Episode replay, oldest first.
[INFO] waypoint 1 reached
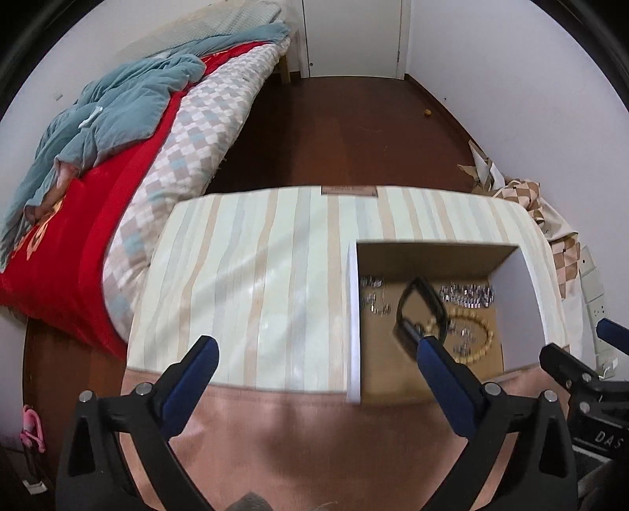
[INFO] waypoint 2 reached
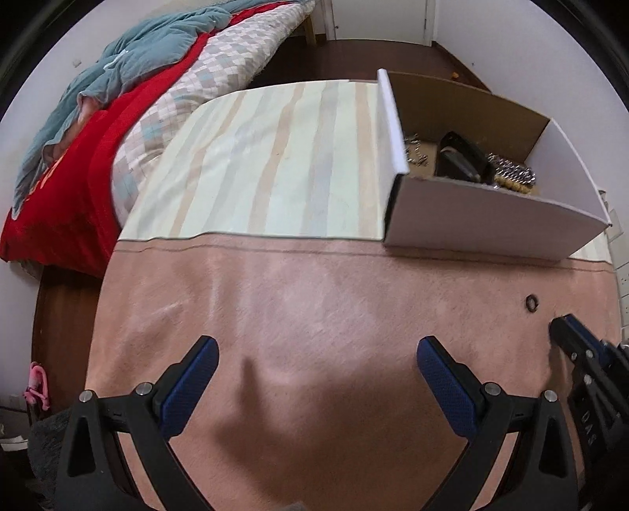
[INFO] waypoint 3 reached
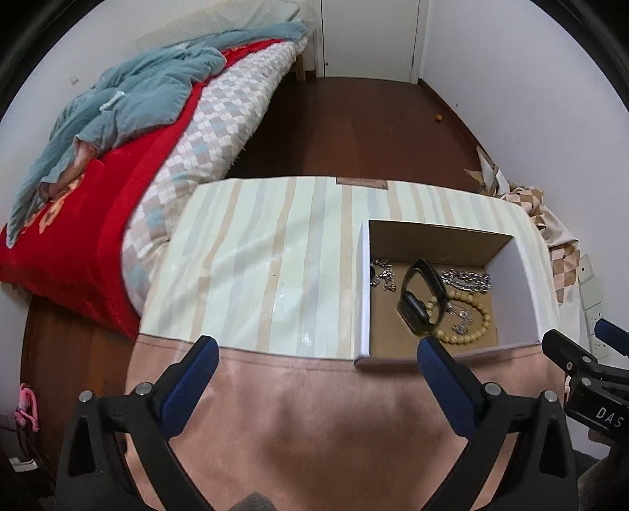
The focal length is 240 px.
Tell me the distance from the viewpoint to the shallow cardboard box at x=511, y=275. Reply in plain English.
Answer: I'd estimate 19.9 centimeters.
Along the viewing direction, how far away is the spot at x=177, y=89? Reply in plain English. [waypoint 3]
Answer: Close to 39.8 centimeters.
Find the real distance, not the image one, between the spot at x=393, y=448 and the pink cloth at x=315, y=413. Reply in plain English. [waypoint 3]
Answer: About 8.5 centimeters apart.
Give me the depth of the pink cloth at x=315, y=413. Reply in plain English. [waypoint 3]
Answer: About 19.4 centimeters.
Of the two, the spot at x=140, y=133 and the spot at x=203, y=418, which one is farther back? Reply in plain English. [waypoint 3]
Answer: The spot at x=140, y=133, it's more distant.
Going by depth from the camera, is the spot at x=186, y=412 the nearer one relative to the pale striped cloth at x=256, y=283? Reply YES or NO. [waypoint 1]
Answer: YES
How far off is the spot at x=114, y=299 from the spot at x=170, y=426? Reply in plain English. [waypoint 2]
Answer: About 17.4 centimeters apart.
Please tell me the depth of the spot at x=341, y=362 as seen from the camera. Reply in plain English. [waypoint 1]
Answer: Maybe 20.7 centimeters.
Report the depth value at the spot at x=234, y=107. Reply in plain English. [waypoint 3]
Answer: The camera is 47.0 centimeters from the spot at x=234, y=107.
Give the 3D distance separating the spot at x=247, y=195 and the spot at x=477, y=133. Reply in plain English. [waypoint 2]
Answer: approx 21.4 centimeters
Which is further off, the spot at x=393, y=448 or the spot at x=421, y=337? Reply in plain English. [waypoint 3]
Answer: The spot at x=421, y=337, I'd say.
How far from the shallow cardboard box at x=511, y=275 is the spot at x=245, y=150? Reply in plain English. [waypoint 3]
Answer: roughly 122.8 centimeters
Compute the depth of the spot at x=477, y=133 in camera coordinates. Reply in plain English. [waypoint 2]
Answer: Depth: 15.9 centimeters.
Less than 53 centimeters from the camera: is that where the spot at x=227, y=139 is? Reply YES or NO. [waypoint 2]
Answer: YES
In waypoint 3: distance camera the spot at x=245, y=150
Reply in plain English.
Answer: 109.8 centimeters.
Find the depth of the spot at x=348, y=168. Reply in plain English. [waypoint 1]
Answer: Roughly 98.7 centimeters.
